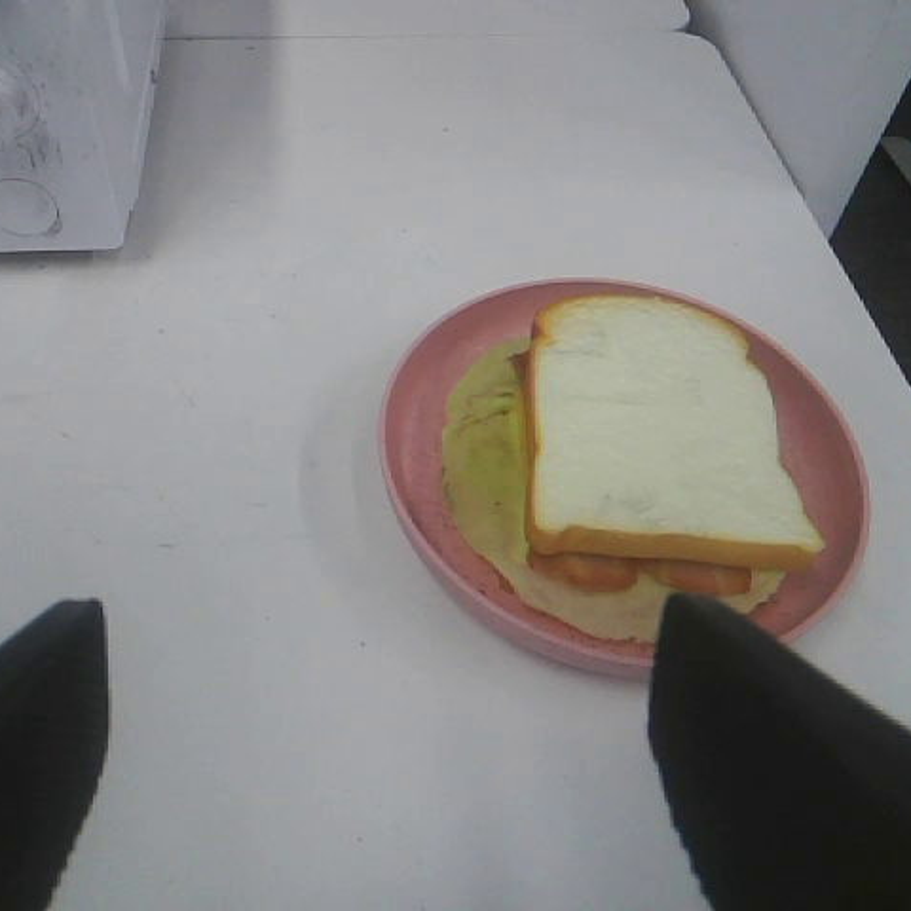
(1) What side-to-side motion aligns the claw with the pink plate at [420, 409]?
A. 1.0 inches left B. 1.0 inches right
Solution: B
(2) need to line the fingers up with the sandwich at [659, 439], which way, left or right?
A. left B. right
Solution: B
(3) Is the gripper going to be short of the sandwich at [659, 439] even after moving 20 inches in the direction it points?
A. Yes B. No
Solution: B
